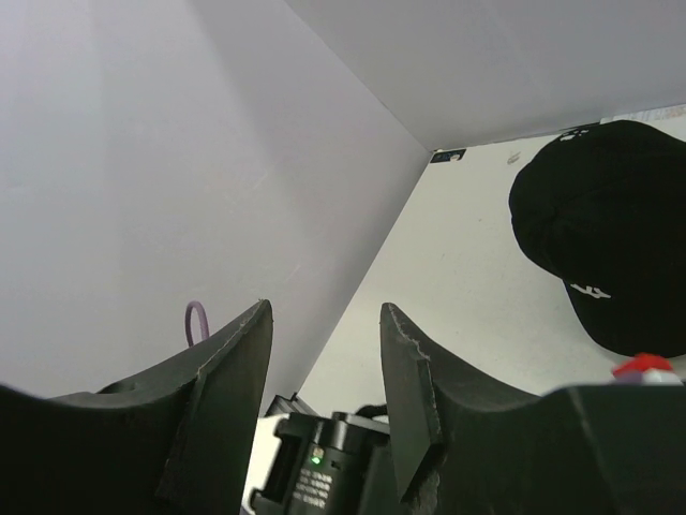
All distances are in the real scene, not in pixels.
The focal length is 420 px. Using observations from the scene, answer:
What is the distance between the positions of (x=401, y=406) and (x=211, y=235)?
83.8 centimetres

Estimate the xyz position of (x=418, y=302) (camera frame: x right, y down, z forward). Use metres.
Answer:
(0.151, 0.076, 0.844)

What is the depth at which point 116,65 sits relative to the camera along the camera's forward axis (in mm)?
752

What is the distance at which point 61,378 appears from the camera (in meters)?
0.774

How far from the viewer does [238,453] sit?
10.1 cm

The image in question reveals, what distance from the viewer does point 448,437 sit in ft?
0.188

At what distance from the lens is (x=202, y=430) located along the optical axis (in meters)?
0.076

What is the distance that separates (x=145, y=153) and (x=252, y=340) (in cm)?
80.3

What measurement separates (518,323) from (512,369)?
75 mm

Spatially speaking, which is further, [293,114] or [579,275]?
[293,114]

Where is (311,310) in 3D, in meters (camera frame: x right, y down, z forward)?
(-0.078, 0.114, 1.027)

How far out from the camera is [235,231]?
2.968ft

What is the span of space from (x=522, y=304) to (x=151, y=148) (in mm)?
725

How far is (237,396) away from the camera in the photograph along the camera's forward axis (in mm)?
100

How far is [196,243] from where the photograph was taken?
867 millimetres

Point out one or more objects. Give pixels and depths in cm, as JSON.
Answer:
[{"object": "black hat", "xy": [611, 220], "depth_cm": 38.9}]

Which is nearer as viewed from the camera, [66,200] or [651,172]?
[651,172]

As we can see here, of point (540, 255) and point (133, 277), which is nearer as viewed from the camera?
point (540, 255)
